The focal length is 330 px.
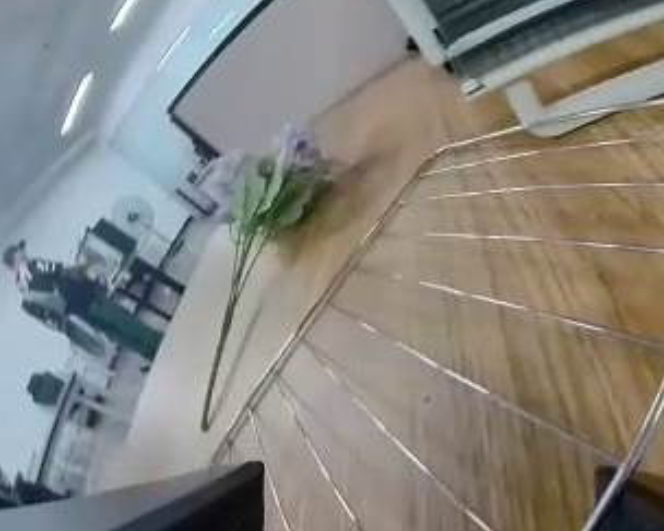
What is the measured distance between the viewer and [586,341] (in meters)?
0.09

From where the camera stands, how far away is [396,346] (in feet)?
0.52

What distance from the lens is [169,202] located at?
6250 mm

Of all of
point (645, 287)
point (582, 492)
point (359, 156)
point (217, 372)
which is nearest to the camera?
point (582, 492)

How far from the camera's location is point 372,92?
537 mm

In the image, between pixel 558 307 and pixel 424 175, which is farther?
pixel 424 175

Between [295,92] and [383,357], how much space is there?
66.2 cm

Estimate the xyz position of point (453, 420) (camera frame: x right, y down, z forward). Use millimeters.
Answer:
(46, 61, 113)

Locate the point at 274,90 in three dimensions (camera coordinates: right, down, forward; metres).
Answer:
(-0.130, -0.362, 0.681)

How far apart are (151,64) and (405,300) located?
6.11 m

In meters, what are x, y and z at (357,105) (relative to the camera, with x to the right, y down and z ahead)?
(0.033, -0.265, 0.537)

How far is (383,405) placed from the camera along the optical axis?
0.14m

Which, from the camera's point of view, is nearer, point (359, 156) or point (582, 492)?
point (582, 492)

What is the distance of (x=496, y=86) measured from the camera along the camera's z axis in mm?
159

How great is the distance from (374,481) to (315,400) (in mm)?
64

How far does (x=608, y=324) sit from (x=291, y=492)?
16.9 cm

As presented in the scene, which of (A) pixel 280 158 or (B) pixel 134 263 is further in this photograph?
(B) pixel 134 263

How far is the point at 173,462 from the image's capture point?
0.875ft

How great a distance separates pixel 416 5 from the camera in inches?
11.82

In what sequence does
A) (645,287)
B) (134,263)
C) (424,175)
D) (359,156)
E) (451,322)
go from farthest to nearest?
(134,263) > (359,156) > (424,175) > (451,322) > (645,287)

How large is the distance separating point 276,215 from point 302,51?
462mm

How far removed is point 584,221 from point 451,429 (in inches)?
4.39

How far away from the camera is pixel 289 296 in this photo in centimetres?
27.5
